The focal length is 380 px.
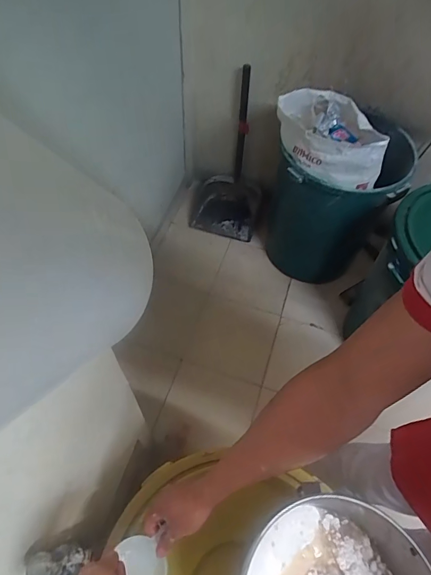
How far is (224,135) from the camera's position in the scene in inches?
61.66

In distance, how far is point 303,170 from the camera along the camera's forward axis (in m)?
1.142

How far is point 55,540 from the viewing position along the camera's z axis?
0.595 metres

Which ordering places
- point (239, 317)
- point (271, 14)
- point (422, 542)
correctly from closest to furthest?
point (422, 542) < point (271, 14) < point (239, 317)

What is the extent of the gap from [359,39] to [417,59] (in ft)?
0.640

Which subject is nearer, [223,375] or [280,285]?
[223,375]

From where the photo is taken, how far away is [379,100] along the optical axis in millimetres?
1261

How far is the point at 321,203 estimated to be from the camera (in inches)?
45.59

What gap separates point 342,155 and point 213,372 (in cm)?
80.8

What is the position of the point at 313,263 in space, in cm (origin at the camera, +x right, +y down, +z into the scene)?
(34.5, -8.5, 135.1)

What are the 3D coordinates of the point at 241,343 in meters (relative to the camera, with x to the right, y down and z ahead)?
(0.097, 0.204, 1.413)

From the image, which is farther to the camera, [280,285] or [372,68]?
[280,285]

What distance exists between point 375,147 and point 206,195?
87.6cm

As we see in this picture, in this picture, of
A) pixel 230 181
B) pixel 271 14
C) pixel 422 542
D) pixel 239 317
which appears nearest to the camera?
pixel 422 542

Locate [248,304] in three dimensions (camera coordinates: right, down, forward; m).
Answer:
(0.128, 0.067, 1.481)

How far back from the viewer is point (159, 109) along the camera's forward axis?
1242 millimetres

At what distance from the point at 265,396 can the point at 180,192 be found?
92.4 cm

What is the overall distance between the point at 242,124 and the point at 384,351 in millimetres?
1315

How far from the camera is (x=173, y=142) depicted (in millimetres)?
1440

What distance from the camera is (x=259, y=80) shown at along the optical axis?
4.418ft

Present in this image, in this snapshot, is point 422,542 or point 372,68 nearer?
point 422,542

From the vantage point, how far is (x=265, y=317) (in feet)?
4.823

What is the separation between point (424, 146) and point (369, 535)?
1.240 metres
